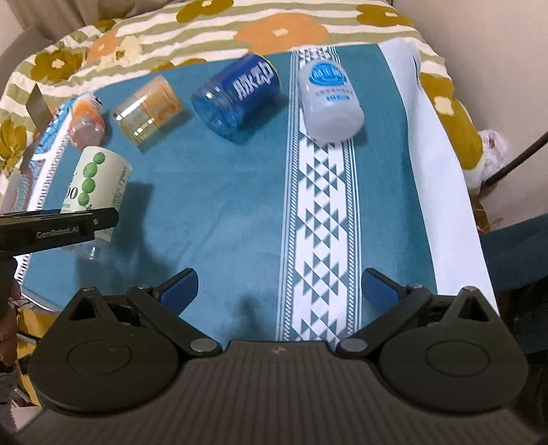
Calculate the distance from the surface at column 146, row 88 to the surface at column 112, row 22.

59.6 inches

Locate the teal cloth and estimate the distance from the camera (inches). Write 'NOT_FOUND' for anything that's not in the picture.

column 222, row 212, 9.7 inches

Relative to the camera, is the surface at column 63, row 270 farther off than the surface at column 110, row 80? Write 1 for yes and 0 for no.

0

